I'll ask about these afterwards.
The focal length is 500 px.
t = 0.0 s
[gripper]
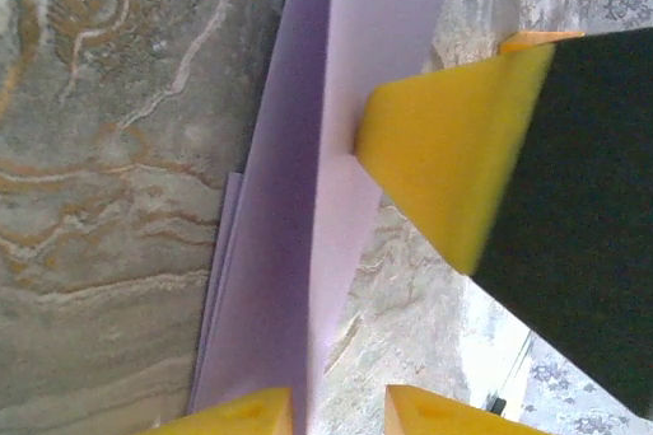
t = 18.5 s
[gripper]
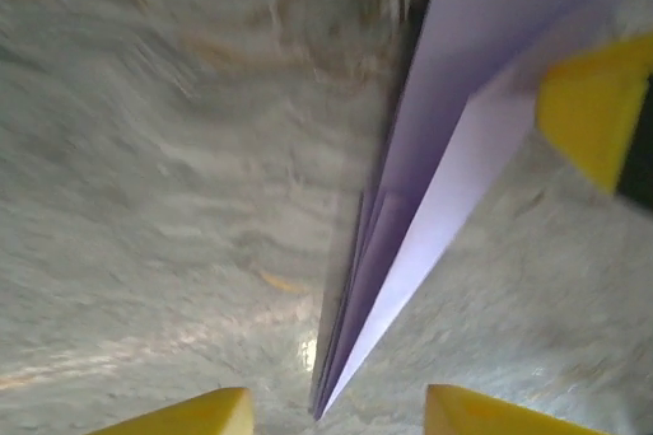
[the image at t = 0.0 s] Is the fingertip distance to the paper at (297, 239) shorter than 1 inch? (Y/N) N.
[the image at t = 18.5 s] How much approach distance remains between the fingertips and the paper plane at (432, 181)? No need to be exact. 5 inches.
